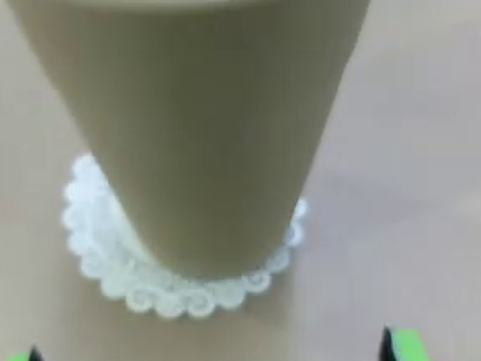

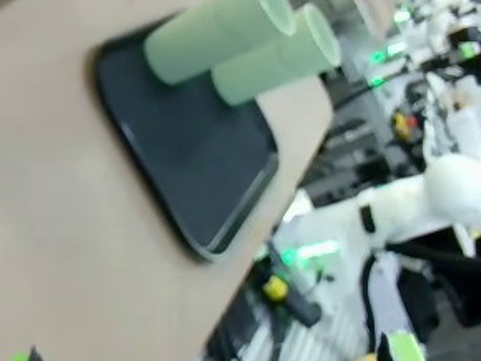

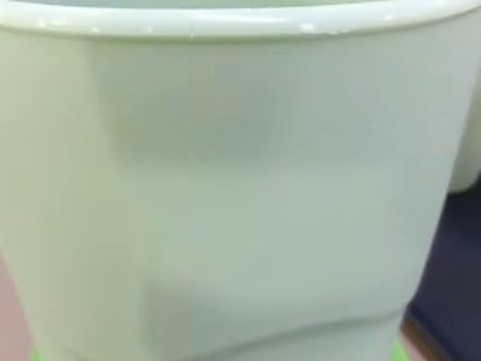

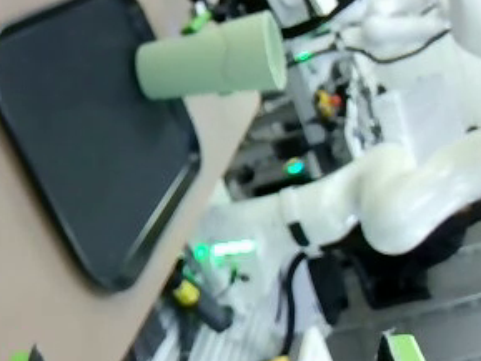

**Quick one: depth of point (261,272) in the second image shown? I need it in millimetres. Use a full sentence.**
In camera coordinates, point (261,272) in the second image shown has a depth of 999 mm.

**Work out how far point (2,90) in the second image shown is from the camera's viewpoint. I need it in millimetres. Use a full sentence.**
Along the camera's viewing axis, point (2,90) in the second image shown is 474 mm out.

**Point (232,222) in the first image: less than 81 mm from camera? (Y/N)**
N

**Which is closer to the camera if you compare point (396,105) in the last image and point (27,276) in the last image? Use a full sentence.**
Of point (396,105) in the last image and point (27,276) in the last image, nearest the camera position is point (27,276) in the last image.

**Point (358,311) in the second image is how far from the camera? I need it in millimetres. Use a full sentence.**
The estimated depth of point (358,311) in the second image from the camera is 1396 mm.

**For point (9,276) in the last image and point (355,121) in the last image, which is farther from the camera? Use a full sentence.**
Of point (9,276) in the last image and point (355,121) in the last image, the one with the larger depth is point (355,121) in the last image.

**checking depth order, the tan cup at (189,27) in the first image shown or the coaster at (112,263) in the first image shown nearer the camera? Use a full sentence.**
Between the tan cup at (189,27) in the first image shown and the coaster at (112,263) in the first image shown, the one more in the foreground is the tan cup.

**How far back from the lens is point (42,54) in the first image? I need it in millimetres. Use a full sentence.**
Seen from the camera, point (42,54) in the first image lies at a depth of 113 mm.

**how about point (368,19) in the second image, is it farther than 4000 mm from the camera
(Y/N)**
N

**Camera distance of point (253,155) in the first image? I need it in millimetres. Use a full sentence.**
Point (253,155) in the first image sits 137 mm from the camera.

